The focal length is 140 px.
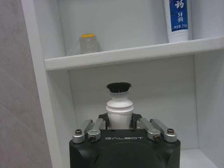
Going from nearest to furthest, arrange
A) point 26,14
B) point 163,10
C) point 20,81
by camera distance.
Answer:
1. point 26,14
2. point 163,10
3. point 20,81

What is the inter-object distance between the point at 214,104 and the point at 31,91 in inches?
14.07

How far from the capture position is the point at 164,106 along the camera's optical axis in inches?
11.48

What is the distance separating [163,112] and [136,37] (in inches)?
6.48

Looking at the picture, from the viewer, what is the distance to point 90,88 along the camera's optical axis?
0.292 meters

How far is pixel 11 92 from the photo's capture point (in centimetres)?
30.5

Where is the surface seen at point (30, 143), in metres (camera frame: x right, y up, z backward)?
(-0.190, -0.133, -0.315)

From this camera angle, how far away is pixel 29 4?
188 mm

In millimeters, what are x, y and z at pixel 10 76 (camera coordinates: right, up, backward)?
(-226, 20, -300)

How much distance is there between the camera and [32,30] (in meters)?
0.190

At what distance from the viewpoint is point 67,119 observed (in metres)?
0.255

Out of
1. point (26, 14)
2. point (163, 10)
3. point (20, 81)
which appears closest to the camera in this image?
point (26, 14)

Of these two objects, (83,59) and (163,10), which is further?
(163,10)

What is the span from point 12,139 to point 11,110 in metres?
0.070

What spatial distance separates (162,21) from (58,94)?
227 millimetres

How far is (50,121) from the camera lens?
20.5 centimetres

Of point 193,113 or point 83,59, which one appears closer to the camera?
point 83,59

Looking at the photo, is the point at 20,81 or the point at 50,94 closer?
the point at 50,94

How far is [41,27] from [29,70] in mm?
133

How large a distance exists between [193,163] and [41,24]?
1.180 ft

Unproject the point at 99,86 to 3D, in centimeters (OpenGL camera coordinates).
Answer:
(-2.8, -0.1, -29.1)

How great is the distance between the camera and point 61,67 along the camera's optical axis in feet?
0.678

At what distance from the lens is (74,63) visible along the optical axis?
0.209m
